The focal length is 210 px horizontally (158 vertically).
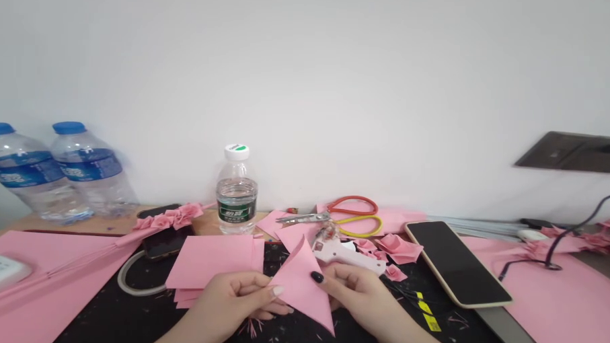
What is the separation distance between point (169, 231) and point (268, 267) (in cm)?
18.9

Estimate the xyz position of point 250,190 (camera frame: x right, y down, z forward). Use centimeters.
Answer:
(-8.4, 3.8, 32.1)

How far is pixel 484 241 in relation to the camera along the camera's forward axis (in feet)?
1.440

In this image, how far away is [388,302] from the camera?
9.40 inches

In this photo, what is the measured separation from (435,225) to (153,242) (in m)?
0.509

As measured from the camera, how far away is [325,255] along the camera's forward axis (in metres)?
0.337

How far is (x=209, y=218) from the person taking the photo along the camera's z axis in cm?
42.0

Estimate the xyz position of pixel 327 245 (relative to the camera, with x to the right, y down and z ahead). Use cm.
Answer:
(3.6, 16.1, 35.1)

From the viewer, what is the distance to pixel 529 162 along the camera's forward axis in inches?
15.75

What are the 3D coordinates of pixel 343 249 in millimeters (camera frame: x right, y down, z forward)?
(60, 166, 345)

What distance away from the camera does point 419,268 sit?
37.1cm

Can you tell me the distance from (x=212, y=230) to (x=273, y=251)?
12.9 cm

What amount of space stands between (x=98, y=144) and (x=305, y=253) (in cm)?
39.3

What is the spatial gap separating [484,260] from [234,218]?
1.443 ft

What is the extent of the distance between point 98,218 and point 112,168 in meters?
0.147

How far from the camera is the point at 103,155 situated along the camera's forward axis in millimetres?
311

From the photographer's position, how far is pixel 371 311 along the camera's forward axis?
0.747 feet

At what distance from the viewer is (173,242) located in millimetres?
365
